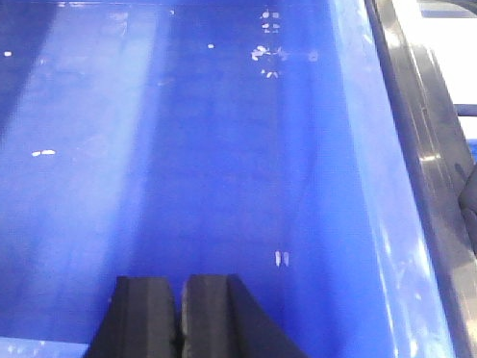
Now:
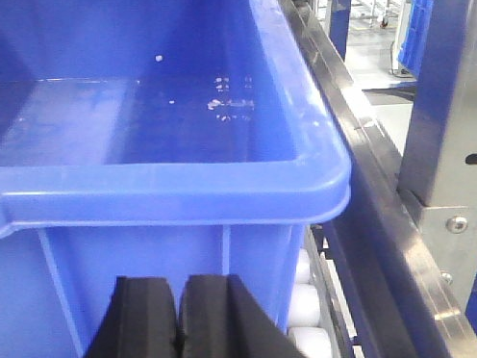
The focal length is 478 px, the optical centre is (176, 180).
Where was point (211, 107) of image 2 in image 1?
[255, 57]
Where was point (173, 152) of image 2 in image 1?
[211, 121]
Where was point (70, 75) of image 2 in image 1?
out of view
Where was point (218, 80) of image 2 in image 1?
[265, 15]
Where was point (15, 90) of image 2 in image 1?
[34, 17]
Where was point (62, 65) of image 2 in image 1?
out of view
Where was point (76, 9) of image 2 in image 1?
out of view
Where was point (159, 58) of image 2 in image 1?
out of view
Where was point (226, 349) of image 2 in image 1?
on the gripper
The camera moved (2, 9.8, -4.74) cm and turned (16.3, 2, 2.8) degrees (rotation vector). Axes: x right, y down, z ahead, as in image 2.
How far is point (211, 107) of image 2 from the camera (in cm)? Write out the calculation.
In image 1: (255, 57)
Lens distortion: small
Corrected for the turn = (255, 57) rotated by (-16.3, -2, -2.8) degrees = (233, 193)
Disparity in y = 193 - 107 = 86 px
Pixels from centre = 193 - 180 = 13 px
Depth = (focal length · move down - pixels from centre · move ahead) / disparity = (478 · 9.8 - 13 · (-4.74)) / 86 = (4684.4 - (-61.62)) / 86 = 4746.02 / 86 = 55.2 cm
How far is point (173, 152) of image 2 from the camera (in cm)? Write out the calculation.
In image 1: (211, 121)
Lens distortion: small
Corrected for the turn = (211, 121) rotated by (-16.3, -2, -2.8) degrees = (195, 257)
Disparity in y = 257 - 152 = 105 px
Pixels from centre = 257 - 180 = 77 px
Depth = (focal length · move down - pixels from centre · move ahead) / disparity = (478 · 9.8 - 77 · (-4.74)) / 105 = (4684.4 - (-364.98)) / 105 = 5049.38 / 105 = 48.1 cm
